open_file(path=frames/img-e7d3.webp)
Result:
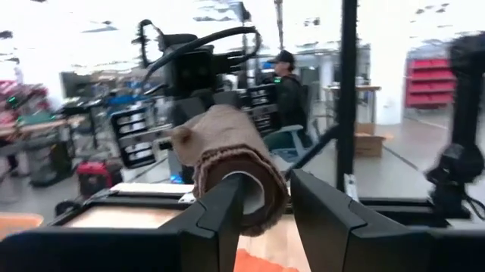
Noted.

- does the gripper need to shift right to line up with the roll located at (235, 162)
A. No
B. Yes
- A. No
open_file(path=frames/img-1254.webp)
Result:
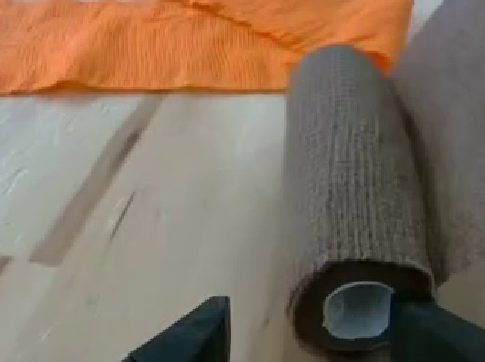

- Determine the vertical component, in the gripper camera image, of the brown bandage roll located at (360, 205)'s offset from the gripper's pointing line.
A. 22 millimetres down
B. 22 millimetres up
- B. 22 millimetres up
